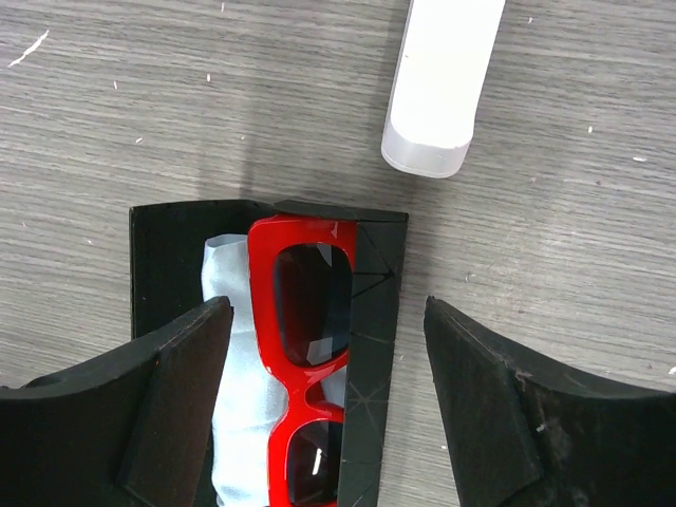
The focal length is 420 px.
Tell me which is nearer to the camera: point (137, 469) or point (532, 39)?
point (137, 469)

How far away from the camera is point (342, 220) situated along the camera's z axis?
14.7 centimetres

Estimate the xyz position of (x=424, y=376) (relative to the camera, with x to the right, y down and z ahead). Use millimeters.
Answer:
(42, 54, 190)

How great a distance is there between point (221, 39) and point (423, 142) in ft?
0.31

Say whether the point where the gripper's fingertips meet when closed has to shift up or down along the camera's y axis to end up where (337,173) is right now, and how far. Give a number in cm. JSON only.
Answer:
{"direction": "up", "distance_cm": 5.3}

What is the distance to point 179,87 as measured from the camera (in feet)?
0.57

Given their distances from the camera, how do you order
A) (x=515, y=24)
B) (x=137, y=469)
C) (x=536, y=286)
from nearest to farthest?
(x=137, y=469) → (x=515, y=24) → (x=536, y=286)

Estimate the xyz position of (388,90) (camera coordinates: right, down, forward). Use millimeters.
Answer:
(22, -66, 163)

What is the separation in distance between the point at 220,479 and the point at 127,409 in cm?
14.5

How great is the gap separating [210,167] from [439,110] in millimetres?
99

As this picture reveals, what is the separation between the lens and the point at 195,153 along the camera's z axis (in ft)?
0.59

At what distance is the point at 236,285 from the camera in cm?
16.6

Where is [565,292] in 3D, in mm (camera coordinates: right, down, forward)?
(97, 14, 172)

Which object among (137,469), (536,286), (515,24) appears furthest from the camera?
(536,286)

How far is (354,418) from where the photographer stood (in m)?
0.16

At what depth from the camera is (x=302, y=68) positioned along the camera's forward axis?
0.17 metres

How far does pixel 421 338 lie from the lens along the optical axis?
0.610ft

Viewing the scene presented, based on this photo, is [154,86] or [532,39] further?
[154,86]

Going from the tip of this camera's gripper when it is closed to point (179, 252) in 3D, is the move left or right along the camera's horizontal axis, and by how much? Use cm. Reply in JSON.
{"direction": "left", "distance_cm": 5.5}

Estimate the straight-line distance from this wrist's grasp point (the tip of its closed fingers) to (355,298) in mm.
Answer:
11

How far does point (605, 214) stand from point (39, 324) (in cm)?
27.2

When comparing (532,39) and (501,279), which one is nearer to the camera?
(532,39)

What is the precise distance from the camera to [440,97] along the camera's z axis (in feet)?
0.46

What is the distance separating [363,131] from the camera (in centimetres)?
16.8

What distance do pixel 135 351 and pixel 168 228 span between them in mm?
65

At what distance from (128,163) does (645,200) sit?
0.22 m

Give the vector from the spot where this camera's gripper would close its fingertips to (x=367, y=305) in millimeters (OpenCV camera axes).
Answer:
(15, -1, 2)
